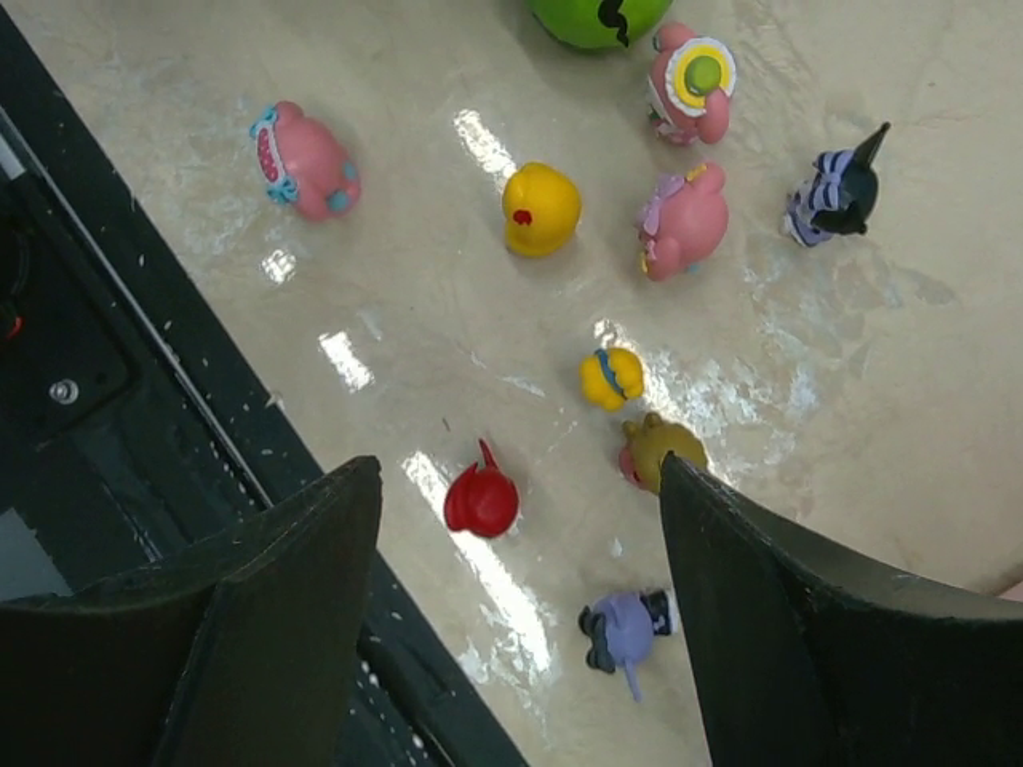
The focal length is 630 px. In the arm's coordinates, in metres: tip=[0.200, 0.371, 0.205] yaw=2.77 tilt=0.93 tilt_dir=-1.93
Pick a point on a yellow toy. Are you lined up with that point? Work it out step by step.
Yellow toy: at (541, 203)
Where the gripper would land, going straight down: (529, 445)
Offset right in the image: about 0.007 m
Offset up in the image: about 0.112 m
Image right, in the arm's axes = (cos(yaw), sin(yaw)) = (cos(2.77), sin(2.77)) = (-0.932, 0.363)
Image up, in the arm's axes = (-sin(yaw), cos(yaw)) = (-0.363, -0.932)
Move = offset right * image right + offset up * image up = 0.007 * (-0.932, 0.363) + 0.112 * (-0.363, -0.932) = (-0.047, -0.102) m
Goal = tip + move = (0.200, 0.371) + (-0.047, -0.102) = (0.153, 0.269) m
Distance to move = sqrt((-0.047)^2 + (-0.102)^2) = 0.112 m
Lined up (within 0.02 m)? 0.112 >= 0.02, so no
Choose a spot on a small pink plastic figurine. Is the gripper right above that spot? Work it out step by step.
Small pink plastic figurine: at (310, 174)
Where the gripper would land, going straight down: (529, 445)
Offset right in the image: about -0.102 m
Offset up in the image: about 0.129 m
Image right, in the arm's axes = (cos(yaw), sin(yaw)) = (cos(2.77), sin(2.77)) = (-0.932, 0.363)
Image up, in the arm's axes = (-sin(yaw), cos(yaw)) = (-0.363, -0.932)
Move = offset right * image right + offset up * image up = -0.102 * (-0.932, 0.363) + 0.129 * (-0.363, -0.932) = (0.048, -0.157) m
Goal = tip + move = (0.200, 0.371) + (0.048, -0.157) = (0.248, 0.214) m
Distance to move = sqrt(0.048^2 + (-0.157)^2) = 0.164 m
Lined up (within 0.02 m)? 0.164 >= 0.02, so no
